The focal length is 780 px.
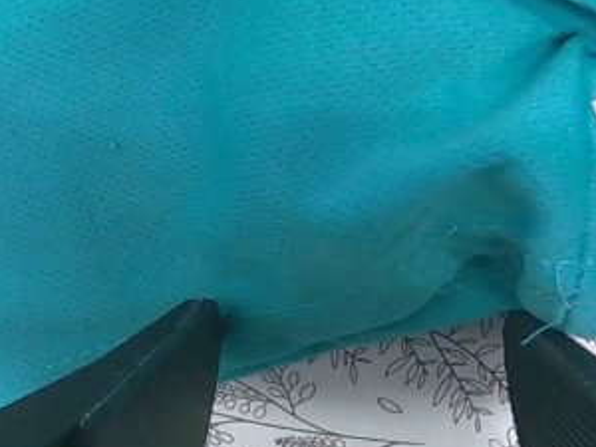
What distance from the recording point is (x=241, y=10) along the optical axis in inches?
4.71

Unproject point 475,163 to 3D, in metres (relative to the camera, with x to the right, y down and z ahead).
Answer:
(0.026, -0.009, 0.112)

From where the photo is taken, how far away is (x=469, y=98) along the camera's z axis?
11.5 centimetres

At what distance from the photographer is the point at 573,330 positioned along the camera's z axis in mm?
132

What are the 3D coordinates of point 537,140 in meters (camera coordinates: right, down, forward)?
(0.034, -0.012, 0.109)

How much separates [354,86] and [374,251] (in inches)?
1.09

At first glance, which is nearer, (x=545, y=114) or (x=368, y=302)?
(x=545, y=114)

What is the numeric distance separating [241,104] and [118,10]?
0.03 m

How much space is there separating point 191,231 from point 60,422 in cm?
5.4

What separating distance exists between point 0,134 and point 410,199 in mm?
74

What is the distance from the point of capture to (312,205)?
0.13 meters

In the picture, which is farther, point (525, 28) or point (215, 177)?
point (215, 177)

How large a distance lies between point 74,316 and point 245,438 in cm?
4.5

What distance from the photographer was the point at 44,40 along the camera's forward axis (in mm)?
132

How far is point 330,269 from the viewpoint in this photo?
0.434ft

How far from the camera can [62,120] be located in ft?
0.45

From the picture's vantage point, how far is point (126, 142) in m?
0.14

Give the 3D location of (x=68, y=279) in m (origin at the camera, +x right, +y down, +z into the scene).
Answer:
(-0.043, 0.011, 0.152)

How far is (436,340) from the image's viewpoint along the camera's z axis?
0.15 m
